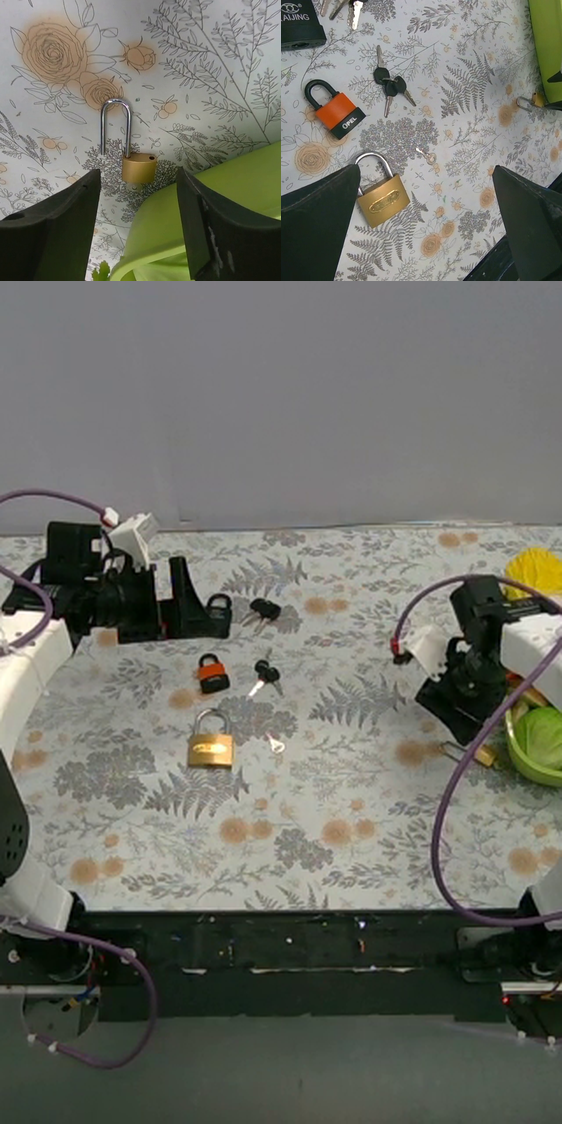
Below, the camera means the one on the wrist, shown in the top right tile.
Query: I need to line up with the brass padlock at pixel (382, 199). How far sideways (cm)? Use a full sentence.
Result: In the left-right direction, the brass padlock at pixel (382, 199) is displaced from the claw by 6.2 cm left.
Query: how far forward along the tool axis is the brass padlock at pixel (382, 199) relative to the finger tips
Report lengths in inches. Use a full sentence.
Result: Moving straight along its axis, the tool tip reaches the level of the brass padlock at pixel (382, 199) after 2.3 in.
